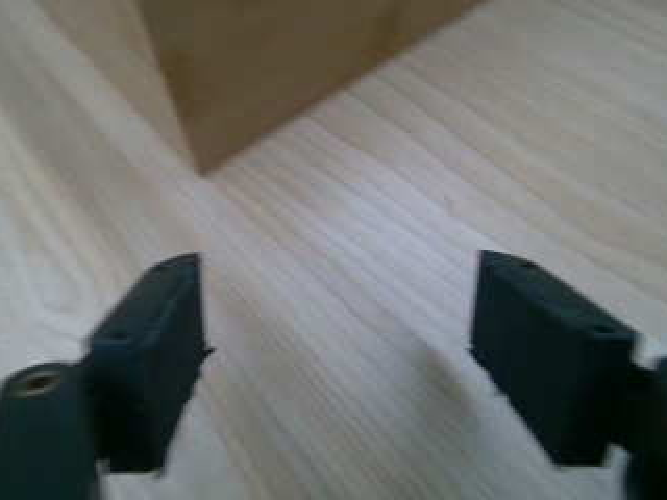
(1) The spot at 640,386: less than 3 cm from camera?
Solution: No
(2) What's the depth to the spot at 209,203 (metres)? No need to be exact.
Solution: 0.14 m
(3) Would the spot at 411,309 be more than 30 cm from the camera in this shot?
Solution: No
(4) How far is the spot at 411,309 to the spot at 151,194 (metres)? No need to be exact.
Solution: 0.09 m
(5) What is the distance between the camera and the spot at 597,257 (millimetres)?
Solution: 134 mm
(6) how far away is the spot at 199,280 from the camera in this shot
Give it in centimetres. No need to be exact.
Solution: 9 cm
